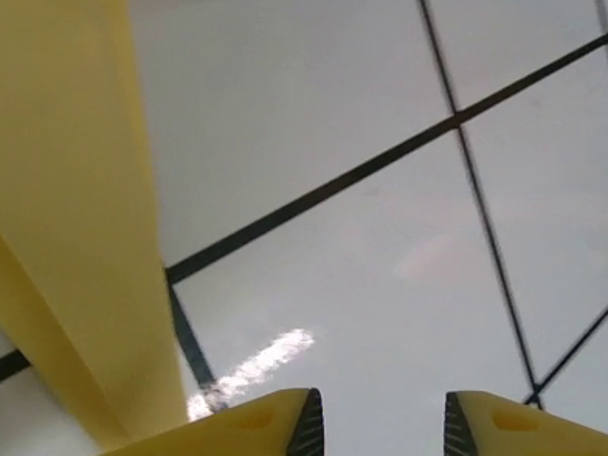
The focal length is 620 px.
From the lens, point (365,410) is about 0.16 metres away.
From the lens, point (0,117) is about 0.11 metres away.
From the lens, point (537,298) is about 0.21 metres away.
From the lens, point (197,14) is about 0.13 metres away.
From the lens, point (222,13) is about 0.14 metres away.
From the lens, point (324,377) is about 0.16 metres away.
